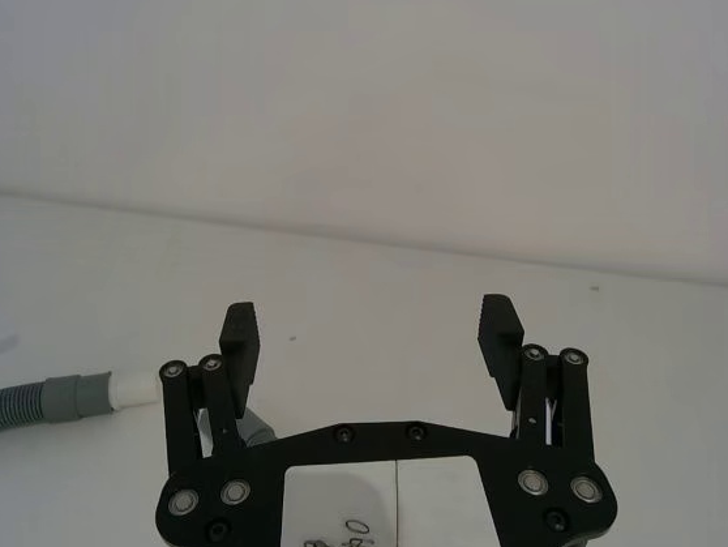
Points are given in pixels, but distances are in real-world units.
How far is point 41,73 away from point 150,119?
0.108 meters

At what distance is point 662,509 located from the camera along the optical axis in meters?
0.309

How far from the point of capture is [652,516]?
0.306 metres

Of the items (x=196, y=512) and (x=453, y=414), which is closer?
(x=196, y=512)

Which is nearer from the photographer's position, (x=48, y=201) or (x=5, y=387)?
(x=5, y=387)

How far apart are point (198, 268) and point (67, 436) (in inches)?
7.12

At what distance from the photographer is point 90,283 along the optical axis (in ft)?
1.450

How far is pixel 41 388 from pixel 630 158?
1.527 feet

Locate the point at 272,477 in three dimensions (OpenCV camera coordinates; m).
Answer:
(-0.020, 0.044, 0.112)

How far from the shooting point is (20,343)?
1.254 feet

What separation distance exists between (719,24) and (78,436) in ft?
1.650

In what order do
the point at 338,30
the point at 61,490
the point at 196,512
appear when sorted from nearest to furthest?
the point at 196,512 < the point at 61,490 < the point at 338,30

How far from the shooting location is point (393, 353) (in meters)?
0.393

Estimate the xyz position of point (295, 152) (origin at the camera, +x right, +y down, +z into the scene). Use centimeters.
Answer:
(-6.5, -11.5, 48.3)

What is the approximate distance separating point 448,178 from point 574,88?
12.5 cm

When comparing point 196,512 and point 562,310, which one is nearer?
point 196,512

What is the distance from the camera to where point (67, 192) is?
542 millimetres

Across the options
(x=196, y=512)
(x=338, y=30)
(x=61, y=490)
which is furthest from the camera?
(x=338, y=30)

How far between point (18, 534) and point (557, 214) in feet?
1.479

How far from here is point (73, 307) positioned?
418mm

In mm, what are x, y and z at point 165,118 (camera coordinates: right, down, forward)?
(-189, -148, 477)

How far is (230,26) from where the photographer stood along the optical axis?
42.0 centimetres

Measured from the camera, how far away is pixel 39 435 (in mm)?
318
